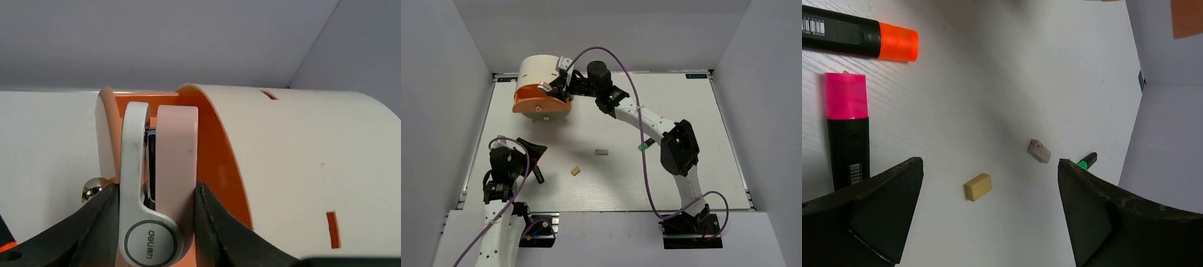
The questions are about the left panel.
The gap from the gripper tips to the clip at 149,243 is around two centimetres.
